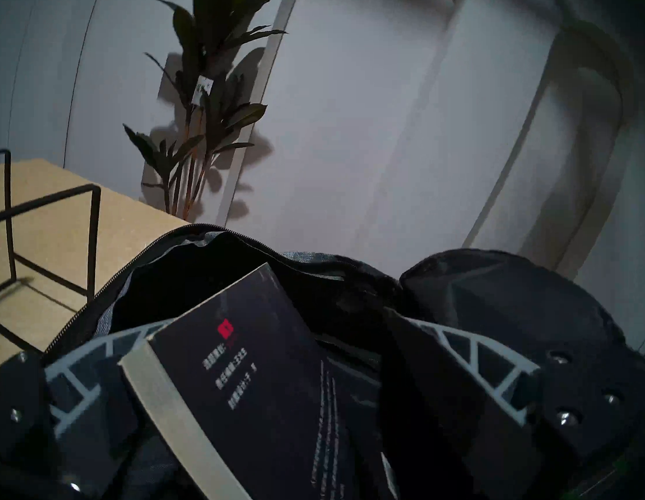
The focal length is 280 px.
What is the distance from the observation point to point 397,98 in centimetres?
143.5

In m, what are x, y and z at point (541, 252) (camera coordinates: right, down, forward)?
(1.381, 0.023, 1.687)

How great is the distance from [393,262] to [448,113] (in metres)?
0.786

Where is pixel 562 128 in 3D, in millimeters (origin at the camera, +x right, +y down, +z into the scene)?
(1387, -682, 1422)

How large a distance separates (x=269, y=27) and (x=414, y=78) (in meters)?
0.772

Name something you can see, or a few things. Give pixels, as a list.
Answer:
- black book (262, 377)

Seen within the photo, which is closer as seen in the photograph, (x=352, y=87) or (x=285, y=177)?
(x=352, y=87)

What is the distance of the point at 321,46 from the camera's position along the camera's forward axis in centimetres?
135.9

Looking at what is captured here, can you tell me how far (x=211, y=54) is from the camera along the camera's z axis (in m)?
1.087

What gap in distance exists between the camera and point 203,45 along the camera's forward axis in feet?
3.474

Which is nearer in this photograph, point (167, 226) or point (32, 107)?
point (167, 226)

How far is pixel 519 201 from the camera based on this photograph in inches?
62.51

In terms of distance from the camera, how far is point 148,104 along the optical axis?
1.470 m

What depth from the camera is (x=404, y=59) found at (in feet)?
4.463

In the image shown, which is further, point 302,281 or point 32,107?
point 32,107

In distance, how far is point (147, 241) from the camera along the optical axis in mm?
386

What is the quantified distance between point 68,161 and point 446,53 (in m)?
2.396

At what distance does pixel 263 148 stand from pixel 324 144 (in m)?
0.346
